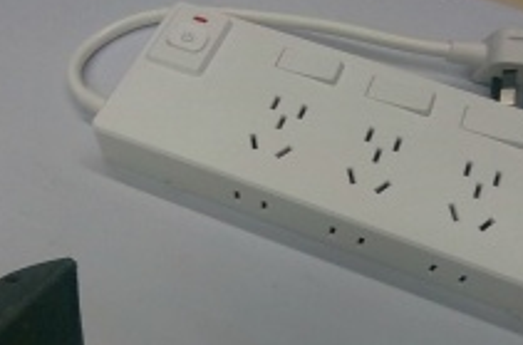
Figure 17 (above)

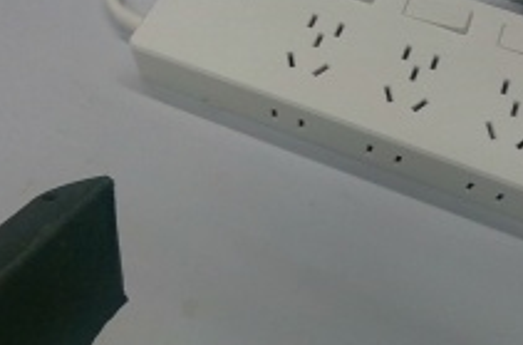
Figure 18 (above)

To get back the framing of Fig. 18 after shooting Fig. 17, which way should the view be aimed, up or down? down
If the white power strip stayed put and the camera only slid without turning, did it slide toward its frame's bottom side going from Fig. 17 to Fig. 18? yes
